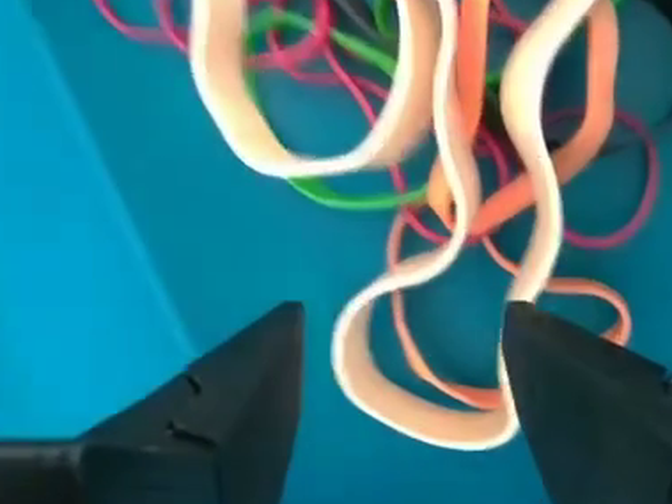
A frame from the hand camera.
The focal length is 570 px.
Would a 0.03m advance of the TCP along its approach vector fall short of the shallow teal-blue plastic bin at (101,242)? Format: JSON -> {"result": true}
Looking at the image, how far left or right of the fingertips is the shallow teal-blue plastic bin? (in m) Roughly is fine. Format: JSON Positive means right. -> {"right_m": -0.09}
